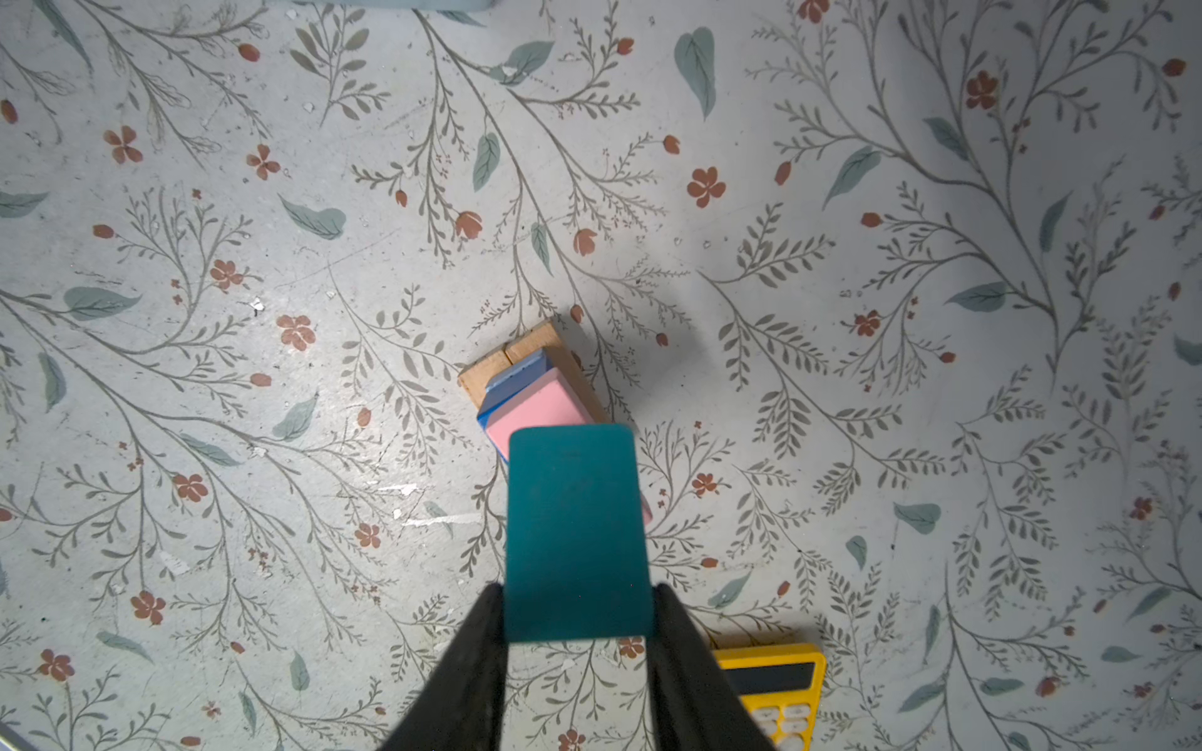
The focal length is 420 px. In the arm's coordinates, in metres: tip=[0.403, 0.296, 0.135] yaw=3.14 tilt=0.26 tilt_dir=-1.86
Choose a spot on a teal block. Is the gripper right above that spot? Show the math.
Teal block: pixel (578, 577)
Where the gripper would land: (575, 607)
Offset right in the image ≈ 0.001 m
Offset up in the image ≈ 0.009 m
Image right, in the arm's axes = (cos(yaw), sin(yaw)) = (cos(3.14), sin(3.14)) = (-1.000, 0.002)
Image up, in the arm's axes = (-sin(yaw), cos(yaw)) = (-0.002, -1.000)
Move = offset right × image right + offset up × image up = 0.001 × (-1.000, 0.002) + 0.009 × (-0.002, -1.000) = (-0.001, -0.009) m
Goal = tip + move = (0.403, 0.296) + (-0.001, -0.009) = (0.402, 0.287) m
Length of the move = √((-0.001)² + (-0.009)²) = 0.009 m
Lined up (within 0.02 m)? 0.009 < 0.02, so yes
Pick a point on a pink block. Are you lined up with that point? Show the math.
Pink block: pixel (548, 405)
Where the gripper would land: (575, 607)
Offset right in the image ≈ -0.004 m
Offset up in the image ≈ 0.029 m
Image right, in the arm's axes = (cos(yaw), sin(yaw)) = (cos(3.14), sin(3.14)) = (-1.000, 0.002)
Image up, in the arm's axes = (-sin(yaw), cos(yaw)) = (-0.002, -1.000)
Move = offset right × image right + offset up × image up = -0.004 × (-1.000, 0.002) + 0.029 × (-0.002, -1.000) = (0.004, -0.029) m
Goal = tip + move = (0.403, 0.296) + (0.004, -0.029) = (0.407, 0.267) m
Length of the move = √(0.004² + (-0.029)²) = 0.029 m
Lined up (within 0.02 m)? 0.029 ≥ 0.02, so no
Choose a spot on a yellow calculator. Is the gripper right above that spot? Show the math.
Yellow calculator: pixel (774, 676)
Where the gripper would land: (575, 607)
Offset right in the image ≈ 0.124 m
Offset up in the image ≈ -0.148 m
Image right, in the arm's axes = (cos(yaw), sin(yaw)) = (cos(3.14), sin(3.14)) = (-1.000, 0.002)
Image up, in the arm's axes = (-sin(yaw), cos(yaw)) = (-0.002, -1.000)
Move = offset right × image right + offset up × image up = 0.124 × (-1.000, 0.002) + (-0.148) × (-0.002, -1.000) = (-0.124, 0.148) m
Goal = tip + move = (0.403, 0.296) + (-0.124, 0.148) = (0.279, 0.444) m
Length of the move = √((-0.124)² + 0.148²) = 0.193 m
Lined up (within 0.02 m)? 0.193 ≥ 0.02, so no
